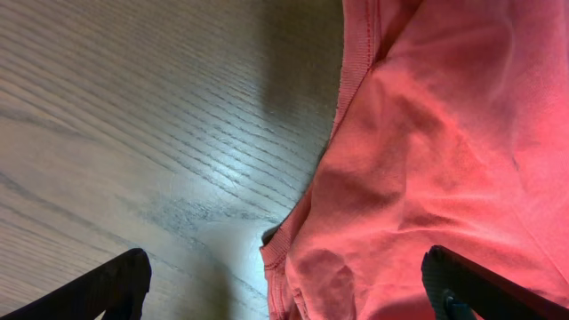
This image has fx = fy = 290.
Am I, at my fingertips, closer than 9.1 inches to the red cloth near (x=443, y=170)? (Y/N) Y
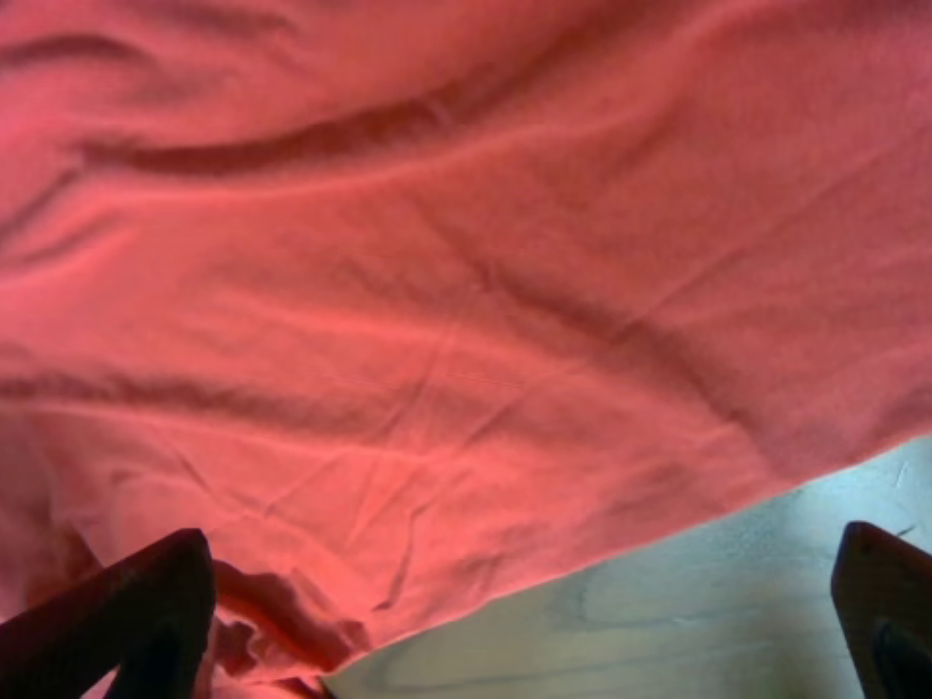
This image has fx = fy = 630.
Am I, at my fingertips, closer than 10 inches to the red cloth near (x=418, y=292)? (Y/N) Y
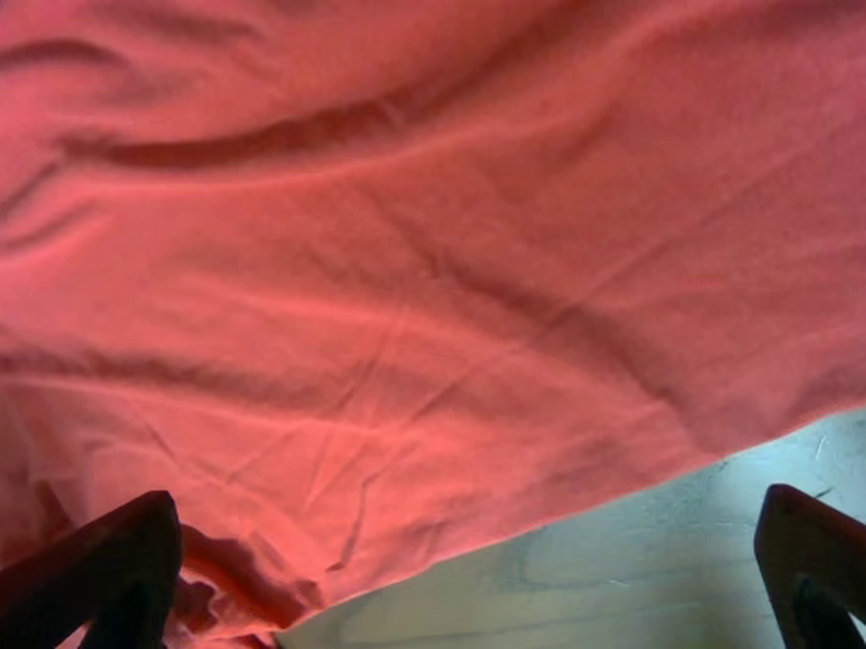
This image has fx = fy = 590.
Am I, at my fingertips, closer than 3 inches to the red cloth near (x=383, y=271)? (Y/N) N
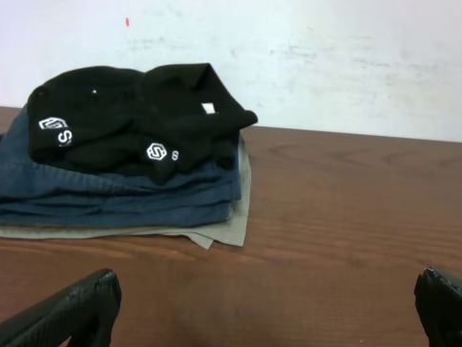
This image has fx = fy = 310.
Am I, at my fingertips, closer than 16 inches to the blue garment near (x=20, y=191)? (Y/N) Y
